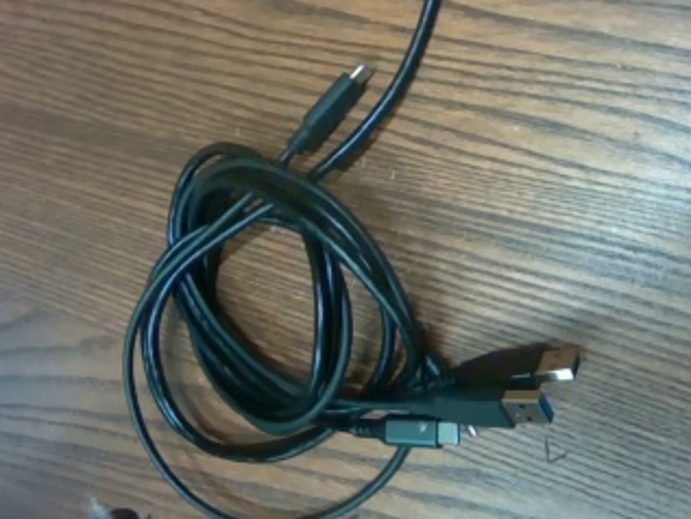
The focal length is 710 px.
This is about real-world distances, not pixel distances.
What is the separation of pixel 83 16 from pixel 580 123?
22.6 cm

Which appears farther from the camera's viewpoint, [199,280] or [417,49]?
[199,280]

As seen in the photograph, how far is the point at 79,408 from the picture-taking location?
349 mm

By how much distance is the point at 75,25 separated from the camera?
1.103 ft

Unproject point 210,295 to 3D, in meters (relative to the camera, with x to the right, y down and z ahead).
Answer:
(-0.053, 0.015, 0.298)

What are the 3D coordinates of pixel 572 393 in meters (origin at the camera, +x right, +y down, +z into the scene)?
(0.077, 0.045, 0.230)

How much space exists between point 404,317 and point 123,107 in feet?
0.548

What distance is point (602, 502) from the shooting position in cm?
22.6

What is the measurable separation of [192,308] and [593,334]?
0.514 feet

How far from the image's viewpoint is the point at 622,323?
0.220 meters

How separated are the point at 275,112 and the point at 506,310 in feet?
0.392

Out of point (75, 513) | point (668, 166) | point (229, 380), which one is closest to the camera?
point (668, 166)

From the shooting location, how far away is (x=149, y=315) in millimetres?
299

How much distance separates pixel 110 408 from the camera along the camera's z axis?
34.0 centimetres

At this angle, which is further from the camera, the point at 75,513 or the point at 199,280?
the point at 75,513

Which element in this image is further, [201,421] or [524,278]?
[201,421]

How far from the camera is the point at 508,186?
9.37 inches

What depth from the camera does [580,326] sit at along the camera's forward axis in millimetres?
227

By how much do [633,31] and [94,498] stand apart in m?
0.307

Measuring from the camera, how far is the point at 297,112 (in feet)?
0.919

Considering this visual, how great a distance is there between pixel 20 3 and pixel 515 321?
271mm

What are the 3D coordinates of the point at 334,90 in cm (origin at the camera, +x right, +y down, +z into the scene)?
(-0.3, -6.0, 25.8)

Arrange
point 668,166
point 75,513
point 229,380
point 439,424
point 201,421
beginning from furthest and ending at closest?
point 75,513 > point 201,421 > point 229,380 > point 439,424 > point 668,166
